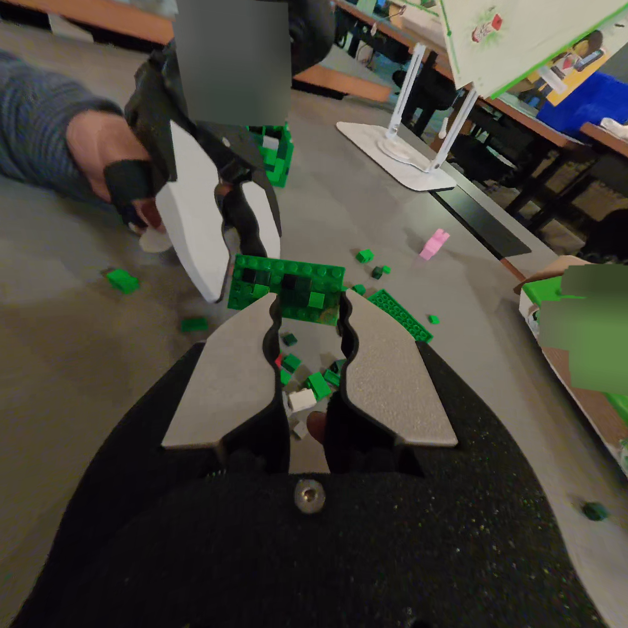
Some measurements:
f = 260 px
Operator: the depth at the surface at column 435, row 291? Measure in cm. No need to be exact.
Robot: Approximately 29 cm
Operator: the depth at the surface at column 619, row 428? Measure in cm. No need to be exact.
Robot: Approximately 20 cm
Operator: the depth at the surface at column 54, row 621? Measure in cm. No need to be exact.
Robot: Approximately 4 cm
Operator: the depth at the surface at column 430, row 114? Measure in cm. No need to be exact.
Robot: Approximately 200 cm
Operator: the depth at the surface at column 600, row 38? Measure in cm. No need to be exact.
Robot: Approximately 27 cm
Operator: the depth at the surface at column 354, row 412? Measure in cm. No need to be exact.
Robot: Approximately 7 cm
